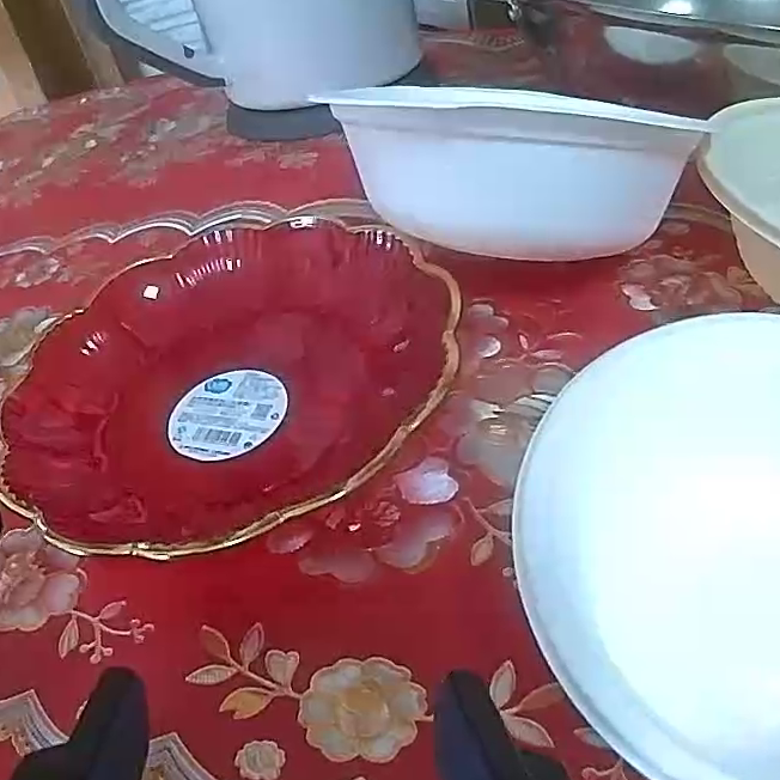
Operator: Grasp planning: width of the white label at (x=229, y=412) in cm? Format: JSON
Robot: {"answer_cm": 4}
